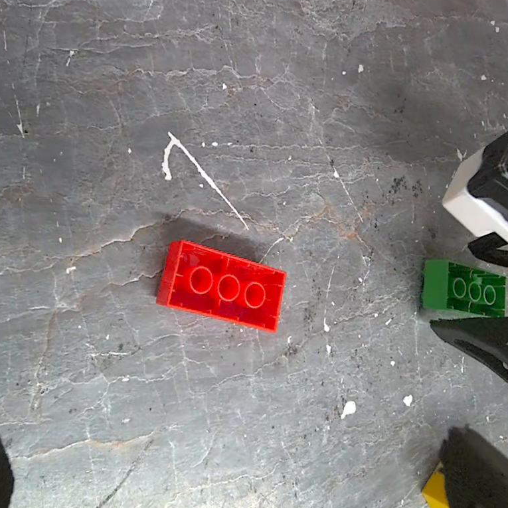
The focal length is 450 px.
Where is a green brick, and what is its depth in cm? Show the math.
Position in the image: (463, 291)
Opposite edges: (423, 286), (505, 292)
Apparent size = √((505 − 423)² + (292 − 286)²) = 82 px
Actual size ≈ 6.1 cm
Depth = focal length × actual size / apparent size = 450 × 6.1 / 82 = 33.5 cm
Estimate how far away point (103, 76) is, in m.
0.236
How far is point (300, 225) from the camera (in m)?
0.281
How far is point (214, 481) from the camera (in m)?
0.240
